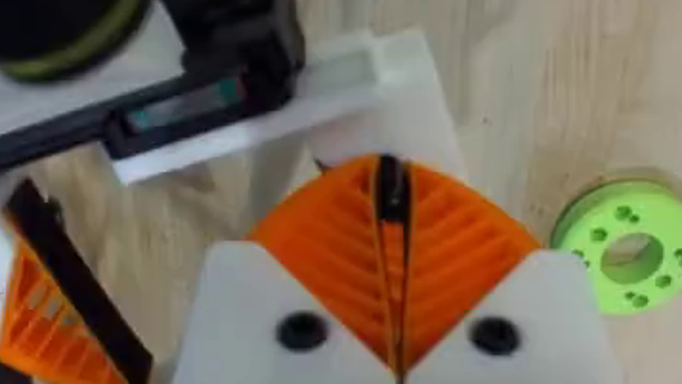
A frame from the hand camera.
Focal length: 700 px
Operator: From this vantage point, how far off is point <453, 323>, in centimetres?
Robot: The camera is separated from point <453, 323> by 14.8 centimetres.
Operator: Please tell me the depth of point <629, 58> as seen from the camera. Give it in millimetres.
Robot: The z-distance from the camera to point <629, 58> is 367 millimetres.
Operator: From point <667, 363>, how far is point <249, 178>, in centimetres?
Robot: Point <667, 363> and point <249, 178> sit about 31.8 centimetres from each other.
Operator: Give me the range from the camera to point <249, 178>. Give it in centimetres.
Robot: The range from the camera to point <249, 178> is 40.6 centimetres.
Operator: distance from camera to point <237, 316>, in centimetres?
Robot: The distance between the lens and point <237, 316> is 14.6 centimetres.
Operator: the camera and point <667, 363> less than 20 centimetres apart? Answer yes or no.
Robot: no
